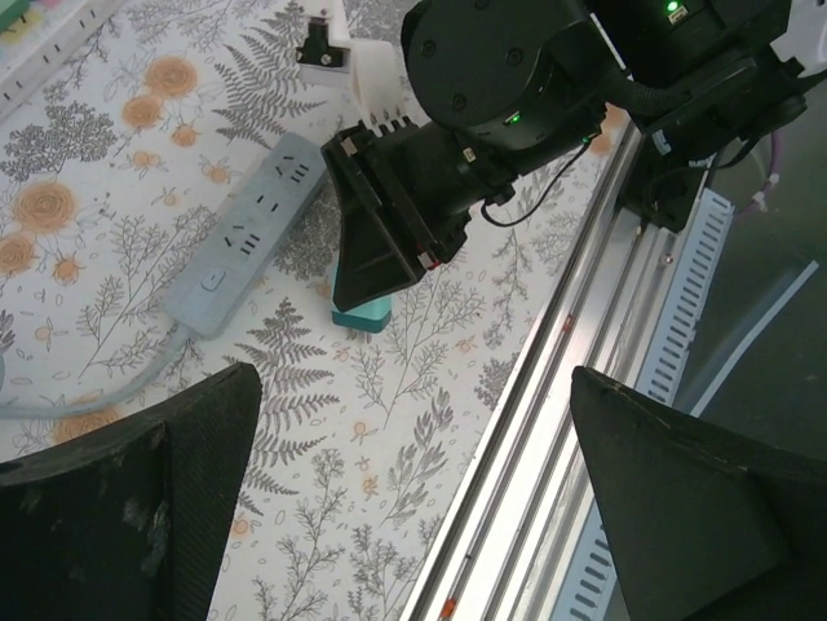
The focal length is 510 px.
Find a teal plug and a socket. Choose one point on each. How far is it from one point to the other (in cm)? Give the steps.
Teal plug: at (368, 317), depth ≈ 37.6 cm
Socket: at (208, 291), depth ≈ 36.1 cm
Gap in the image plane ≈ 11.5 cm
Depth gap = 37.6 − 36.1 = 1.5 cm
Distance = √(gap in the image plane² + depth gap²) = √(11.5² + 1.5²) = 11.6 cm
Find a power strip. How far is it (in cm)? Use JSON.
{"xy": [61, 29], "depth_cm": 39.5}
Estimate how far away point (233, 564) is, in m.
0.347
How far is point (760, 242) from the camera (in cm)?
50.6
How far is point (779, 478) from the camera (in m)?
0.066
